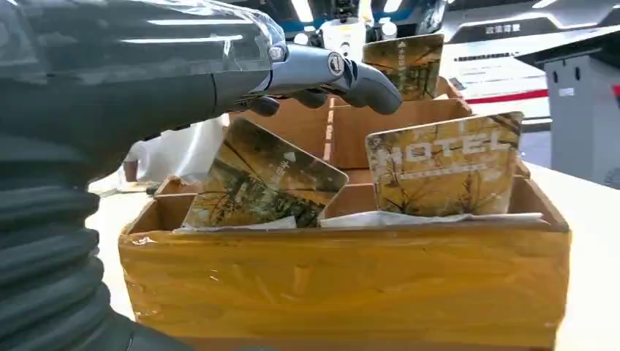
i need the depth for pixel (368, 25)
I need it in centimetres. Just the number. 193.9
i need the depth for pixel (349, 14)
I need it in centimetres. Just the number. 196.6
